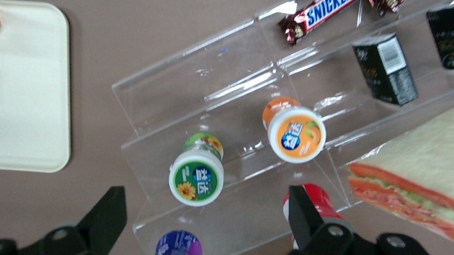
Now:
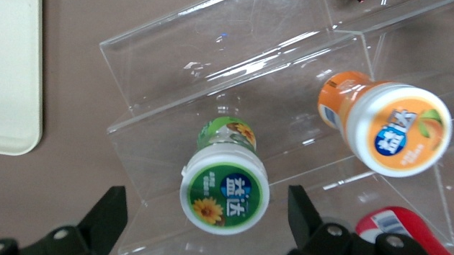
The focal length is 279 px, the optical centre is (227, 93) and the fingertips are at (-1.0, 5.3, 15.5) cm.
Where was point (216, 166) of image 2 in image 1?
[189, 163]
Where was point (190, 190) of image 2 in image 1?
[175, 179]
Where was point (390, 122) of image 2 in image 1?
[289, 130]
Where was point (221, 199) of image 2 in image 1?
[194, 183]
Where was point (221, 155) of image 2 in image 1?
[191, 156]
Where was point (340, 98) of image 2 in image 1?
[270, 116]
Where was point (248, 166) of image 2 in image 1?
[208, 161]
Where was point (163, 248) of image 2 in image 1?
[163, 221]
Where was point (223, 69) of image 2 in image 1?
[201, 98]
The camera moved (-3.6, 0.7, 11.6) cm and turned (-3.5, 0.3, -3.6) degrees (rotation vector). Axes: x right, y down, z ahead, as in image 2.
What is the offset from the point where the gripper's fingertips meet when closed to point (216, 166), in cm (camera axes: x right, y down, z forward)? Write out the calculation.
In image 1: (189, 163)
Lens distortion: small
With the camera's turn undone = (189, 163) rotated by (3.5, -0.3, 3.6) degrees = (184, 143)
Parallax in x = 184 - 216 = -32 px
Pixels from centre = 184 - 227 = -43 px
Depth = (focal length * move right - pixels from centre * move ahead) / parallax = (279 * (-3.6) - (-43) * 11.6) / (-32) = (-1004.4 - (-498.8)) / (-32) = -505.6 / (-32) = 15.8 cm
Right of the camera = (x - centre x) * depth / focal length = (216 - 227) * 15.8 / 279 = -0.6 cm
Down from the camera = (y - centre y) * depth / focal length = (166 - 93) * 15.8 / 279 = 4.1 cm
Offset = (right, down, depth) - fingertips = (-0.6, 4.1, 15.8) - (-1.0, 5.3, 15.5) = (0.4, -1.2, 0.3) cm
Between the fingers? maybe
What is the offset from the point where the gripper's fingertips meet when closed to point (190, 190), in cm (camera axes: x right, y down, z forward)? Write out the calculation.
In image 1: (175, 179)
Lens distortion: small
With the camera's turn undone = (175, 179) rotated by (3.5, -0.3, 3.6) degrees = (170, 157)
Parallax in y = 157 - 190 = -33 px
Pixels from centre = 157 - 93 = 64 px
Depth = (focal length * move down - pixels from centre * move ahead) / parallax = (279 * 0.7 - 64 * 11.6) / (-33) = (195.3 - 742.4) / (-33) = -547.1 / (-33) = 16.6 cm
Right of the camera = (x - centre x) * depth / focal length = (190 - 227) * 16.6 / 279 = -2.2 cm
Down from the camera = (y - centre y) * depth / focal length = (190 - 93) * 16.6 / 279 = 5.8 cm
Offset = (right, down, depth) - fingertips = (-2.2, 5.8, 16.6) - (-1.0, 5.3, 15.5) = (-1.2, 0.5, 1.1) cm
Between the fingers? maybe
